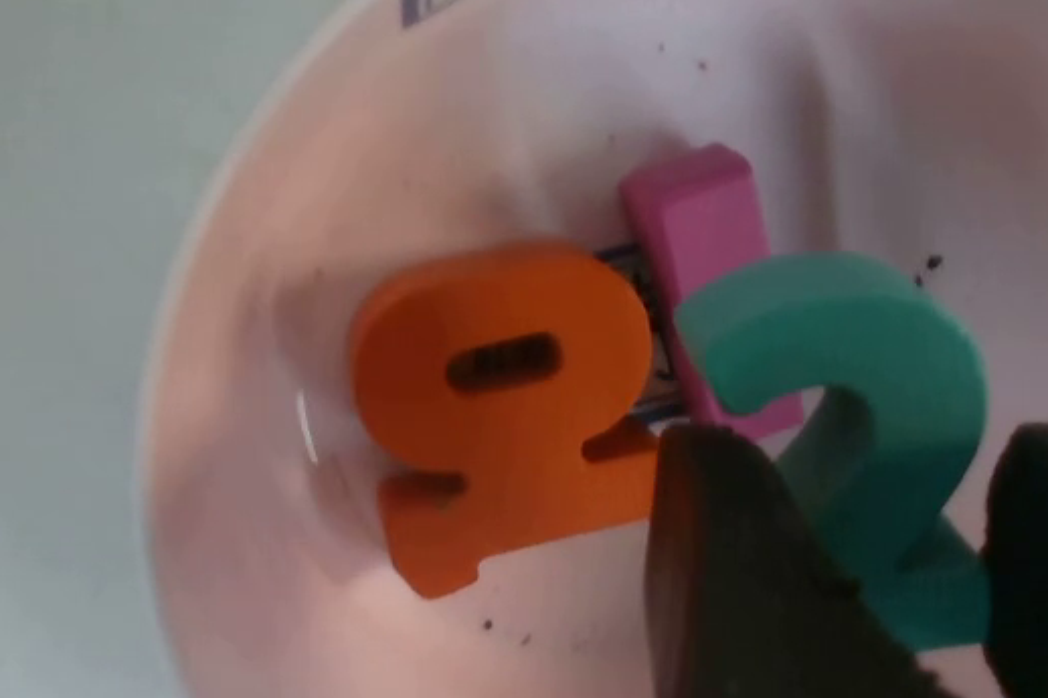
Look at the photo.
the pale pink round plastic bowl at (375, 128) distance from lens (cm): 15.4
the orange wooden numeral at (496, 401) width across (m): 0.034
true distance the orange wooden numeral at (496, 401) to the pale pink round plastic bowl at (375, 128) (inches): 1.5
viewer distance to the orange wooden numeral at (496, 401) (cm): 15.2
